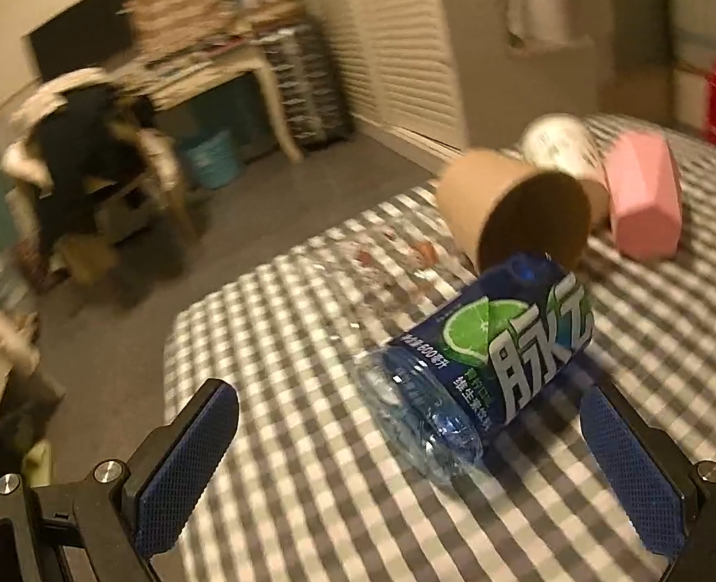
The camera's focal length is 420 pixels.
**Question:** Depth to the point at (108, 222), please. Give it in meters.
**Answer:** 1.891

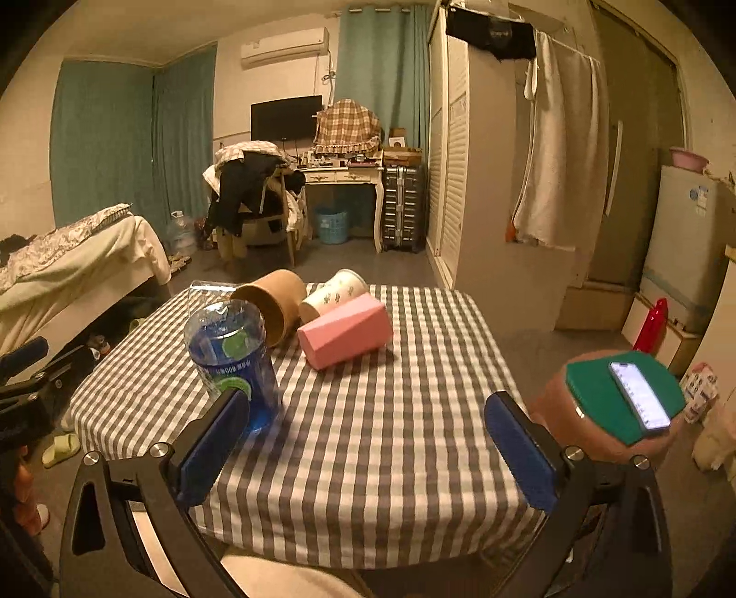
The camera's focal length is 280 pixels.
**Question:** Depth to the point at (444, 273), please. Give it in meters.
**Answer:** 1.661

